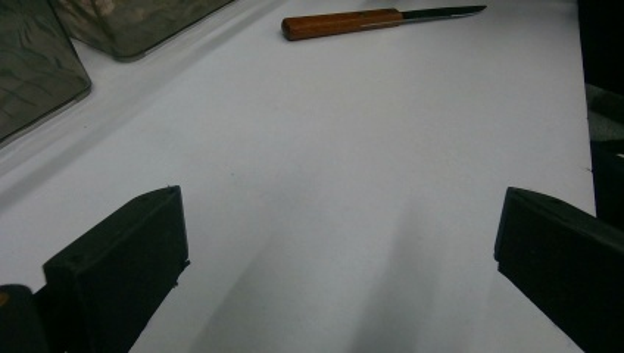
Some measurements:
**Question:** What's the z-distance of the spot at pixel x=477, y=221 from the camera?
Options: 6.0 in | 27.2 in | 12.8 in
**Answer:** 6.0 in

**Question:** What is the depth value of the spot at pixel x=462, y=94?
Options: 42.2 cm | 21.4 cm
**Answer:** 21.4 cm

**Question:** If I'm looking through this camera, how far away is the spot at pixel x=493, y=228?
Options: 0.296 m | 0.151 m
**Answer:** 0.151 m

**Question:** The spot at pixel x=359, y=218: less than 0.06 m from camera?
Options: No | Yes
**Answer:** No

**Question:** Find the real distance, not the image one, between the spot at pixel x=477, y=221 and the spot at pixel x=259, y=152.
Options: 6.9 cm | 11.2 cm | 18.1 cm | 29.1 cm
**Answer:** 11.2 cm

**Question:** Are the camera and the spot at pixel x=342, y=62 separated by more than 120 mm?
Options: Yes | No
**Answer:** Yes

